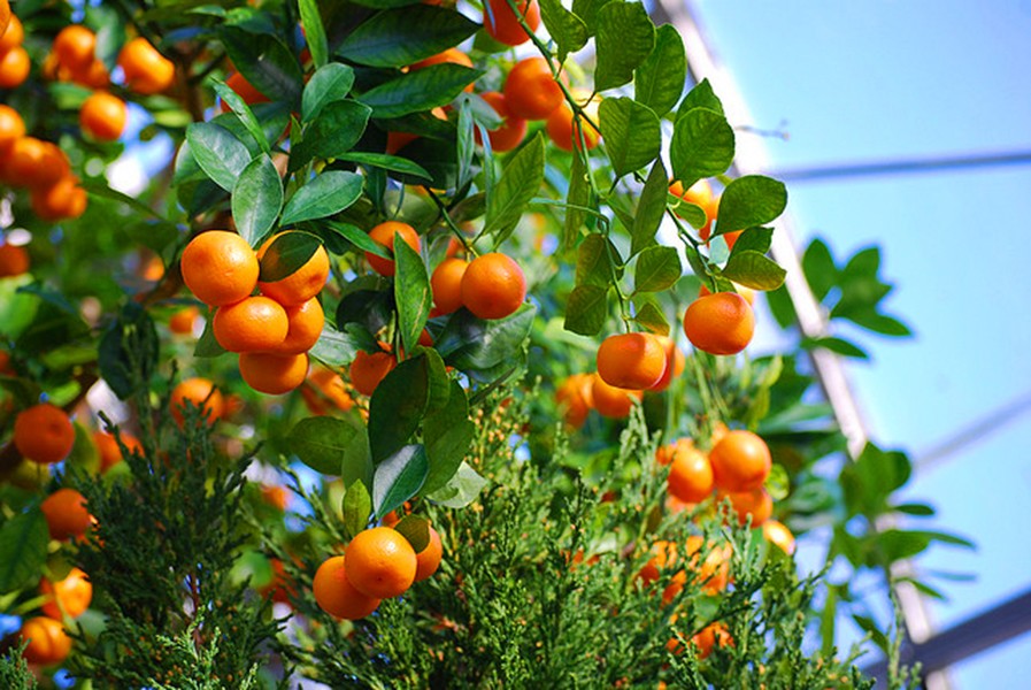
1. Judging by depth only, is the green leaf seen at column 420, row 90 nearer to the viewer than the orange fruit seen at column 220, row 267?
No.
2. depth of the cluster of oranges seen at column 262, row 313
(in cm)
78.2 centimetres.
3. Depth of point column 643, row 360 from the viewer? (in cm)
86.1 centimetres.
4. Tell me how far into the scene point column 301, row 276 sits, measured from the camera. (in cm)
79.9 centimetres.
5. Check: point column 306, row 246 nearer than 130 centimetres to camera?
Yes.
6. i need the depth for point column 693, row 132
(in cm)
85.1 centimetres.
